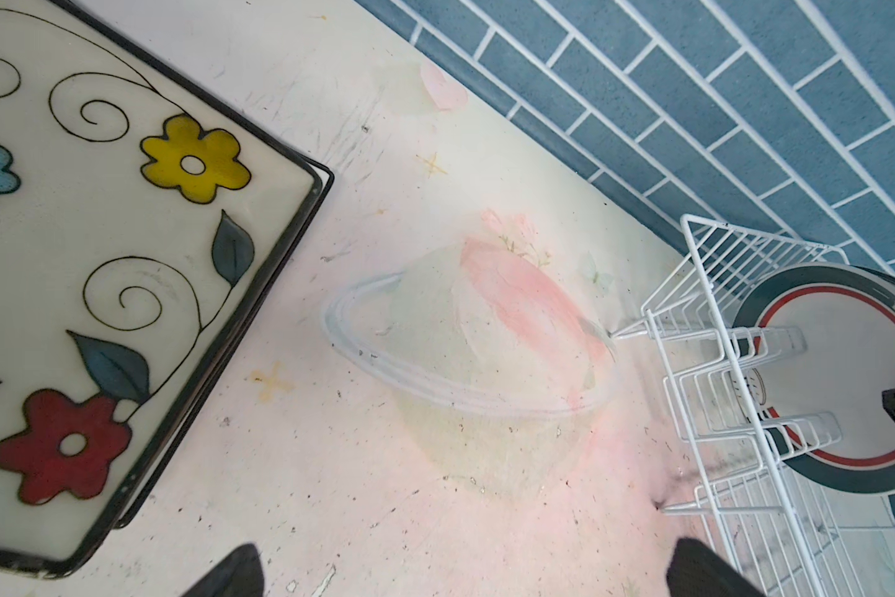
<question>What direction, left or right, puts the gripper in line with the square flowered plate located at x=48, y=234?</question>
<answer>left</answer>
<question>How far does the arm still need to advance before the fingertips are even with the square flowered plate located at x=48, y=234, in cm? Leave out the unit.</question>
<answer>12.3</answer>
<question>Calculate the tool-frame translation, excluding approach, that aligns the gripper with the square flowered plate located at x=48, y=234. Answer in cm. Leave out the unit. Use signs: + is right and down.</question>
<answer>[-18.3, -3.6]</answer>
